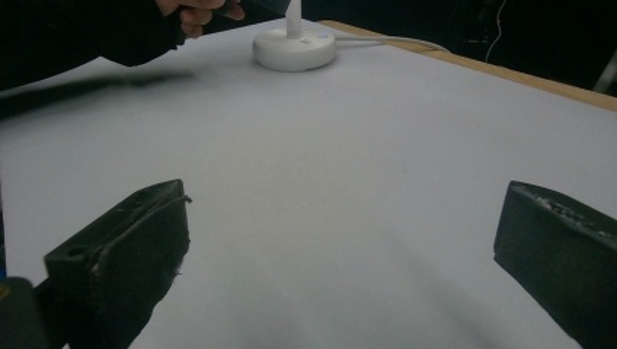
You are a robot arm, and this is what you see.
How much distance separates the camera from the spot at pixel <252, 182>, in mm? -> 250 mm
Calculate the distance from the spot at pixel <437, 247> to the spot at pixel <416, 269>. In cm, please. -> 2.3 cm
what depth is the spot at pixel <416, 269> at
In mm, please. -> 187 mm
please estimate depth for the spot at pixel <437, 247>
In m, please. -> 0.199 m
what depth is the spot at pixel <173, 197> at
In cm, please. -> 8.3 cm
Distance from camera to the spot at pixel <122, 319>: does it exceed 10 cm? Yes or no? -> no
